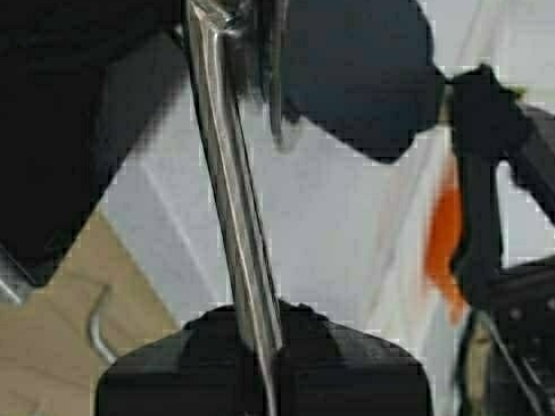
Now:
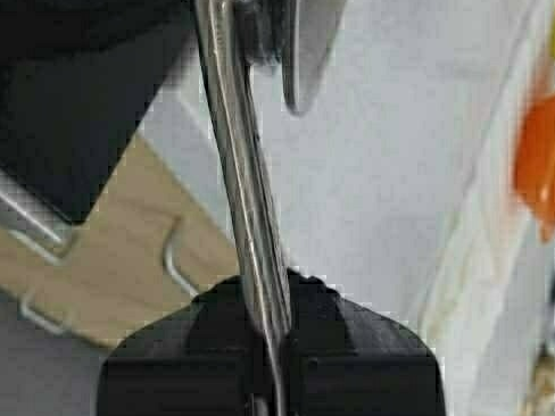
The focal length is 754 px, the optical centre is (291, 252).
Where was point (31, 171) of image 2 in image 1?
[3, 230]
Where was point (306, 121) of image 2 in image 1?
hidden
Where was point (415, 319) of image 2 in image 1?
hidden
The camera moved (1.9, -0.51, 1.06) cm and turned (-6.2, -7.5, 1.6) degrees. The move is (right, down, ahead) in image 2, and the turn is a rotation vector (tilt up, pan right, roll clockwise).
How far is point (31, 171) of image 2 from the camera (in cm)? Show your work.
In image 1: (3, 230)
Lens distortion: small
Without the rotation = (3, 230) rotated by (6.2, 7.5, -1.6) degrees = (108, 157)
Shift in x = 108 - 31 = 77 px
Pixels from centre = 108 - 291 = -183 px
Depth = (focal length * move right - pixels from centre * move ahead) / shift = (754 * 1.9 - (-183) * 1.06) / 77 = (1432.6 - (-193.98)) / 77 = 1626.58 / 77 = 21.1 cm
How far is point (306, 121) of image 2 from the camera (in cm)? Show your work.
In image 1: hidden, so can't triangulate
Estimated depth ≈ 33.9 cm
